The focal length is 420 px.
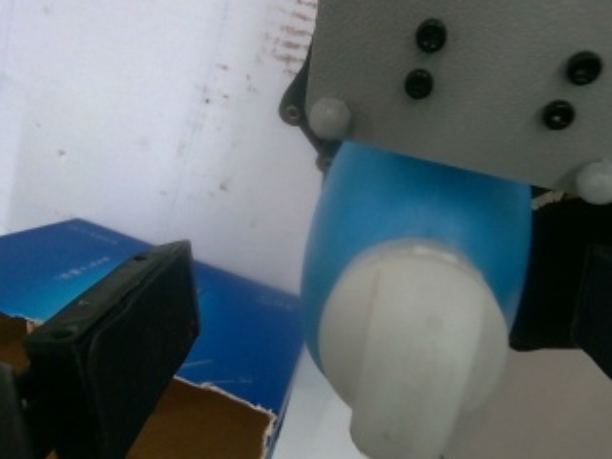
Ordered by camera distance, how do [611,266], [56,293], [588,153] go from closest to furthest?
[588,153], [611,266], [56,293]

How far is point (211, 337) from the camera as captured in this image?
290mm

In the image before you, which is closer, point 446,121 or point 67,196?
point 446,121

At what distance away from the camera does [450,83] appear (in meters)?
0.056

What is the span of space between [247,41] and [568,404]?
1227 millimetres

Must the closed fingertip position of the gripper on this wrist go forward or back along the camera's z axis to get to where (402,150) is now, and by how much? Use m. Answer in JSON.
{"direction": "back", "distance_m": 0.047}

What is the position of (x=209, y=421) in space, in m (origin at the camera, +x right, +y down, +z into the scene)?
(-0.077, 0.156, 0.342)

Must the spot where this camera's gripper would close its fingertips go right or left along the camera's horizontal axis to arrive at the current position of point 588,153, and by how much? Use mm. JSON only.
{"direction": "right", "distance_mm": 21}

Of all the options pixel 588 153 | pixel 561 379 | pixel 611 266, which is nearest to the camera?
pixel 588 153

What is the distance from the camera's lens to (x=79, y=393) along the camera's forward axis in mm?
75

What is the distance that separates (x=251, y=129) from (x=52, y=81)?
0.185 metres

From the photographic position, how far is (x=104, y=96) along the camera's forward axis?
1.268 ft

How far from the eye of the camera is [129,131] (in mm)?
390

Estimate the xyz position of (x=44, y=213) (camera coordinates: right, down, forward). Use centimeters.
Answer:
(-25.0, -1.6, 42.1)

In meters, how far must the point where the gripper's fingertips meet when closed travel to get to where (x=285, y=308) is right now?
0.262

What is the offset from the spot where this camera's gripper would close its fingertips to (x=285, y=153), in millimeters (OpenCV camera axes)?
(-37, -74, 259)

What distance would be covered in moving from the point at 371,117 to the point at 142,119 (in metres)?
0.367

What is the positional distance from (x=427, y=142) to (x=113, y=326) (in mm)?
66

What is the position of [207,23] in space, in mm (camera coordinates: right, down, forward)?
(-82, -174, 358)

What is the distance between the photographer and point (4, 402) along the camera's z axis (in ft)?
0.220

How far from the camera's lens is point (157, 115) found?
38.2cm

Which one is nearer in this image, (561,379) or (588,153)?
(588,153)

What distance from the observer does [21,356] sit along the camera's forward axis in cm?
35.8

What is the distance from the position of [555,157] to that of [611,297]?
55mm

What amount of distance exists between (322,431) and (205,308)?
20.2cm

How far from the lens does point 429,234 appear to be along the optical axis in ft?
0.229

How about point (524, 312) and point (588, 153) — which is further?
point (524, 312)
